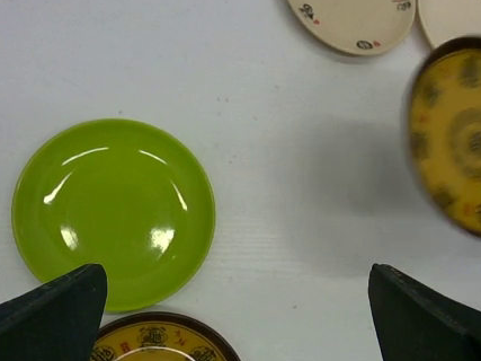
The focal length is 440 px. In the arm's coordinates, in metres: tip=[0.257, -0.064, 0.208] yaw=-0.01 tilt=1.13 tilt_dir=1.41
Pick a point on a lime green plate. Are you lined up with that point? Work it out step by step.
Lime green plate: at (113, 194)
Going straight down, the gripper lands at: (168, 302)
Gap right in the picture ≈ -0.047 m
Gap up in the picture ≈ 0.083 m
Picture right, in the arm's axes = (cos(yaw), sin(yaw)) = (cos(-0.01), sin(-0.01)) = (1.000, -0.010)
Picture up, in the arm's axes = (-sin(yaw), cos(yaw)) = (0.010, 1.000)
Move = gap right · picture right + gap up · picture up = -0.047 · (1.000, -0.010) + 0.083 · (0.010, 1.000) = (-0.046, 0.083) m
Goal = tip + move = (0.257, -0.064) + (-0.046, 0.083) = (0.211, 0.019) m
Length of the move = √((-0.046)² + 0.083²) = 0.095 m
Lined up (within 0.02 m)? 0.095 ≥ 0.02, so no
